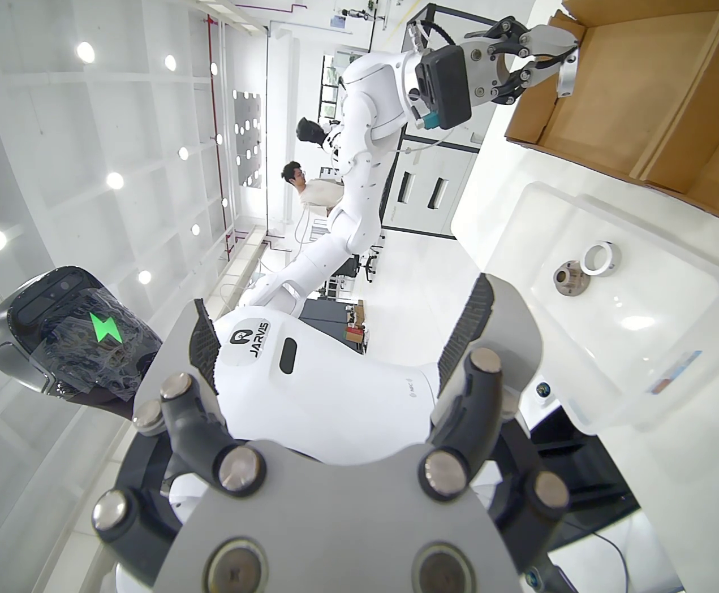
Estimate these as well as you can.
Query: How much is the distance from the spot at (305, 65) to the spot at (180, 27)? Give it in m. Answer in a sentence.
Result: Taking depth into account, the spot at (305, 65) and the spot at (180, 27) are 2.188 metres apart.
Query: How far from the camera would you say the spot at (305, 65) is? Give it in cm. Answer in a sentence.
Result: The depth of the spot at (305, 65) is 501.4 centimetres.
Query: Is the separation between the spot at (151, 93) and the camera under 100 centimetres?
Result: No
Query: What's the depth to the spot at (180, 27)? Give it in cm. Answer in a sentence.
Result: The spot at (180, 27) lies at roughly 374.2 centimetres from the camera.
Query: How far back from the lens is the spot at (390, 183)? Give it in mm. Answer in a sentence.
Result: Measured from the camera, the spot at (390, 183) is 998 millimetres away.
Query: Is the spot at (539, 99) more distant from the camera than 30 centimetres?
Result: Yes
